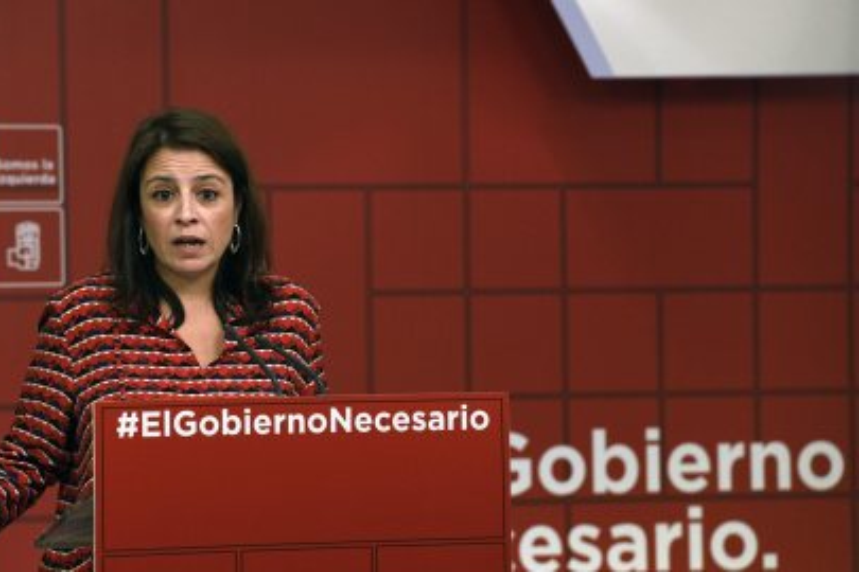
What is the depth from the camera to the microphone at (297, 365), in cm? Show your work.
Opposite edges: (261, 336), (327, 392)
Actual size parallel to the image plane ≈ 12.5 cm
Apparent size = √((327 − 261)² + (392 − 336)²) = 87 px
Focal length ≈ 3770 px
Distance from the camera = focal length × actual size / apparent size = 3770 × 12.5 / 87 = 541.7 cm
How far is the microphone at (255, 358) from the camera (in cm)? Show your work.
Opposite edges: (224, 323), (283, 394)
Actual size parallel to the image plane ≈ 13.1 cm
Apparent size = √((283 − 224)² + (394 − 323)²) = 92 px
Distance from the camera = focal length × actual size / apparent size = 3770 × 13.1 / 92 = 536.8 cm
